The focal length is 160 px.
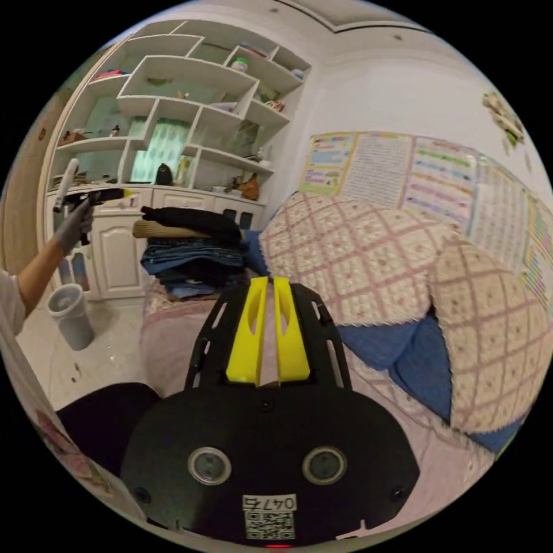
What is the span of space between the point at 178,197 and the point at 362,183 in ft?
5.514

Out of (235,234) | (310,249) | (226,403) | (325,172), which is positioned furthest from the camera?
(325,172)

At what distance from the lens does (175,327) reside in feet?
1.939

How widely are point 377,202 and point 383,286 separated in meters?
0.834

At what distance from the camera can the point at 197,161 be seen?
1.225 m

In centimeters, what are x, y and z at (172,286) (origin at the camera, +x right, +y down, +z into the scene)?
(-56.6, 3.3, 75.1)

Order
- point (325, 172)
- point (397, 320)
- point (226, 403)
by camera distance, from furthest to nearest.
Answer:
point (325, 172), point (397, 320), point (226, 403)

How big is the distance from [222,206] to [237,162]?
56.1 centimetres

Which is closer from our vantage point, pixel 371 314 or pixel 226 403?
pixel 226 403

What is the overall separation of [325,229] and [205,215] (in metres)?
0.686

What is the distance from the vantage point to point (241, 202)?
5.394ft

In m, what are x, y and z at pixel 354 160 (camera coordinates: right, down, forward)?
(0.705, -1.117, 1.180)

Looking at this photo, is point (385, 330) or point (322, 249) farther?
point (322, 249)

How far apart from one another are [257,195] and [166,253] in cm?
153.2

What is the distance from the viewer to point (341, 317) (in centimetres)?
74.7

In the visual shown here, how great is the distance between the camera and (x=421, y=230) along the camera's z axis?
60.8cm

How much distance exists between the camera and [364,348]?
0.679 metres

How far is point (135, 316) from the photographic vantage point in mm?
1198

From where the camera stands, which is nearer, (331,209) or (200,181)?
(331,209)

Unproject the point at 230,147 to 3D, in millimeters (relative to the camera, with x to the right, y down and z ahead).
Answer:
(-697, -1887, 1807)

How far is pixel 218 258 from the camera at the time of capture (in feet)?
2.561

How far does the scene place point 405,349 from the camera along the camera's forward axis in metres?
0.593

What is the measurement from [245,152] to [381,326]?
8.646 ft
